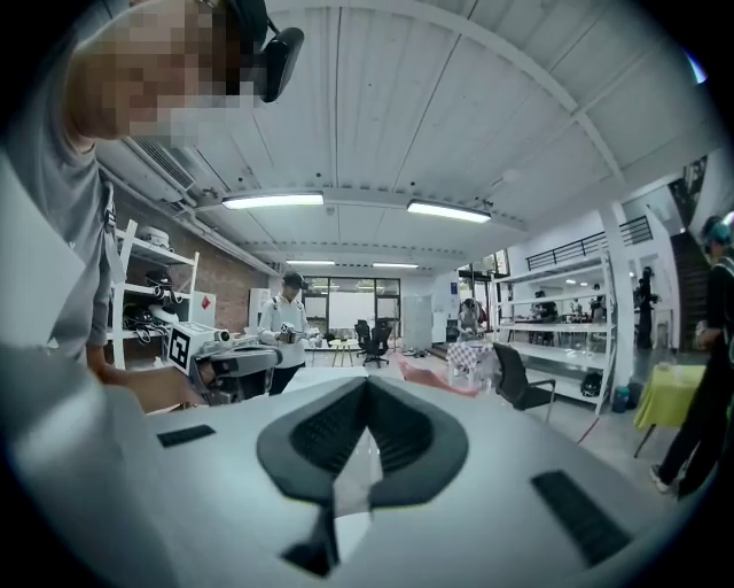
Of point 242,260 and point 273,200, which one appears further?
point 242,260

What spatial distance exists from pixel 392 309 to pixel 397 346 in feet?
3.33

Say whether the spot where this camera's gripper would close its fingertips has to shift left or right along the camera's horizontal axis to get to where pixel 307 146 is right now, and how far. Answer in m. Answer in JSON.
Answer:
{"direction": "left", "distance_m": 0.501}

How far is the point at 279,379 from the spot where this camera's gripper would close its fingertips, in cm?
147.4

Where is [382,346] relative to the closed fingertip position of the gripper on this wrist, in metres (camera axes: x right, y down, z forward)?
(0.334, 1.042, 3.471)

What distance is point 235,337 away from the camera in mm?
2689

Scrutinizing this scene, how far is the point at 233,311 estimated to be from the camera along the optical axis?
3.13 m

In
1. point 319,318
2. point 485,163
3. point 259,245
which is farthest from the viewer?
point 319,318

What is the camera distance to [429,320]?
4.50 metres

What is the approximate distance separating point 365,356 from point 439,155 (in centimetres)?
421.7

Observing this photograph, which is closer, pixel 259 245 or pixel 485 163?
pixel 485 163

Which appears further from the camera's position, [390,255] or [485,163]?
[390,255]

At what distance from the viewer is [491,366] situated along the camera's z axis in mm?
2250

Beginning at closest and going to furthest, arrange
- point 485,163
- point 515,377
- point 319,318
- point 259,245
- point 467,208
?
point 515,377 → point 485,163 → point 467,208 → point 259,245 → point 319,318

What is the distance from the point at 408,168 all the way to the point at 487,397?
9.158 ft

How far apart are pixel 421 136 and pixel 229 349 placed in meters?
1.75

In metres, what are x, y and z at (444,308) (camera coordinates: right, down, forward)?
(2.126, 0.393, 4.565)

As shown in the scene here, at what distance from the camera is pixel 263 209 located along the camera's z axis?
209.0cm

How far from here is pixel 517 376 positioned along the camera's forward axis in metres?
1.06

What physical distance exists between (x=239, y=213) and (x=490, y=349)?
392.9cm

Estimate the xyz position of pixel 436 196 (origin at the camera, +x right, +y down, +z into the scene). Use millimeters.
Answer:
(842, -1177, 1885)

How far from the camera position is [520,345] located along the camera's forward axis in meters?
2.18

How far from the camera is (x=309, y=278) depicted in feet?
14.38

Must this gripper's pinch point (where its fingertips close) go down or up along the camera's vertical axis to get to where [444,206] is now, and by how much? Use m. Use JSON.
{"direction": "up", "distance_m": 0.948}

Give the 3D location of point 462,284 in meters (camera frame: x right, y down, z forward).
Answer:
(2.839, -0.290, 4.807)

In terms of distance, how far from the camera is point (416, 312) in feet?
14.73

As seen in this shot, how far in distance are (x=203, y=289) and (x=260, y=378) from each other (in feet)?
10.63
